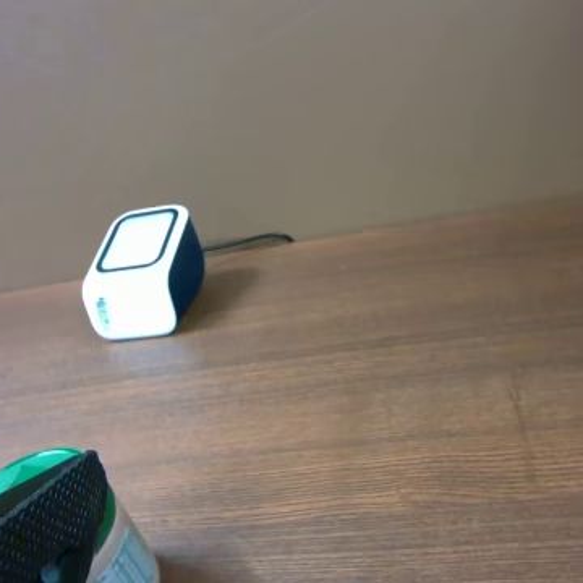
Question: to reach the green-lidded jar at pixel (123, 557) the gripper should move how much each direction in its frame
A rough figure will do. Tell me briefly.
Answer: Estimate: 0.10 meters to the left, 0.13 meters down and 0.08 meters forward.

